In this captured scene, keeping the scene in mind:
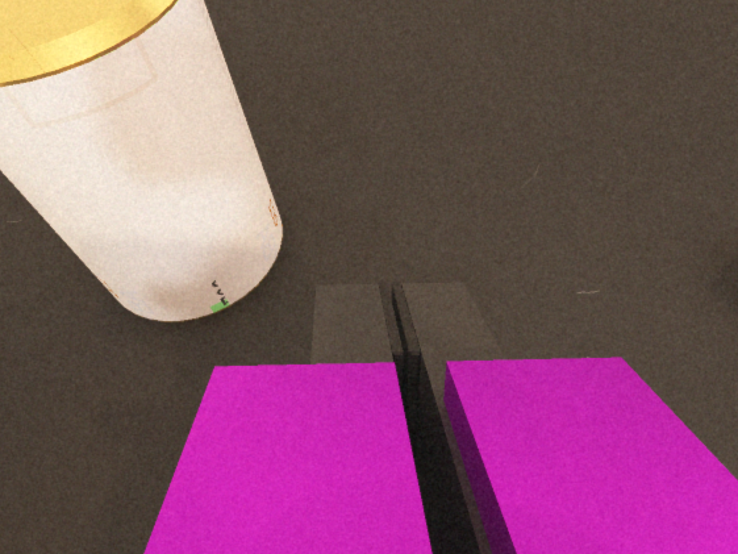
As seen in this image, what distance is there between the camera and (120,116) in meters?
0.128

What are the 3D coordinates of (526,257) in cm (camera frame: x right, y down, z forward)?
(6.0, -0.7, 20.3)

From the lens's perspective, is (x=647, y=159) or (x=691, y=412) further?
(x=647, y=159)

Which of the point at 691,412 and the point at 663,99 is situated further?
the point at 663,99

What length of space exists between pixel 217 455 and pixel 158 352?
0.523 ft

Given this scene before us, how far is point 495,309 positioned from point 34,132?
0.149m

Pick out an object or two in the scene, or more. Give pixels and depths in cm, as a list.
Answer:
- can (113,128): 13.0 cm

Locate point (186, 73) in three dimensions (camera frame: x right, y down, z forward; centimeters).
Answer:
(-4.7, -5.3, 13.7)

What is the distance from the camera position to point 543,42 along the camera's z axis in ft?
0.922

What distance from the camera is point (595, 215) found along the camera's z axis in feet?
0.694

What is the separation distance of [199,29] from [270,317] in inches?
3.94

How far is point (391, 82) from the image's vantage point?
0.275 metres

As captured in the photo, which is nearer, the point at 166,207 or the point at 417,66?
the point at 166,207

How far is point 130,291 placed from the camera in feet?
0.596

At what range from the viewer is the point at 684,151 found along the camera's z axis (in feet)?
0.742

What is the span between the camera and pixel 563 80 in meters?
0.261

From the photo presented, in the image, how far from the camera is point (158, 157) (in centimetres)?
14.2

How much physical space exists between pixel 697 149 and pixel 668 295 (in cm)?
7.8
